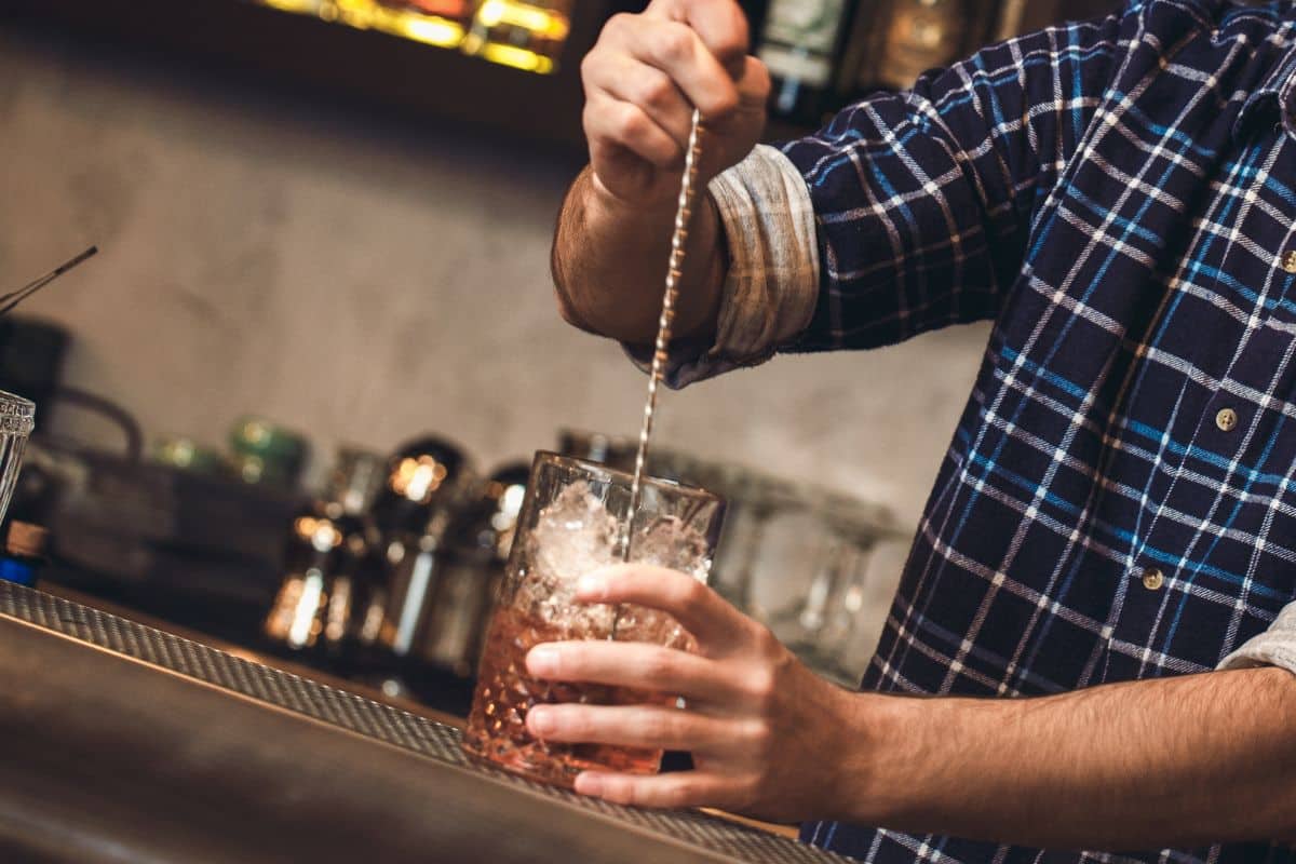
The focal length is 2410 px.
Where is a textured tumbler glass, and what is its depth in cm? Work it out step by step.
Pixel: (550, 610)
Opposite edges: (513, 771), (630, 475)
Span in the image = √((630 − 513)² + (771 − 475)²) = 318 px
Real span ≈ 12.8 cm
Depth = focal length × real span ÷ span in the image = 2410 × 12.8 ÷ 318 = 97.0 cm
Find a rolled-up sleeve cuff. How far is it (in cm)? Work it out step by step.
Pixel: (756, 271)
Opposite edges: (717, 375), (786, 157)
Span in the image = √((786 − 717)² + (375 − 157)²) = 229 px
Real span ≈ 12.5 cm
Depth = focal length × real span ÷ span in the image = 2410 × 12.5 ÷ 229 = 131.6 cm
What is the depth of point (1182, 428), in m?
1.32
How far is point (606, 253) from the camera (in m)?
1.21
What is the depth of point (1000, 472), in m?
1.33
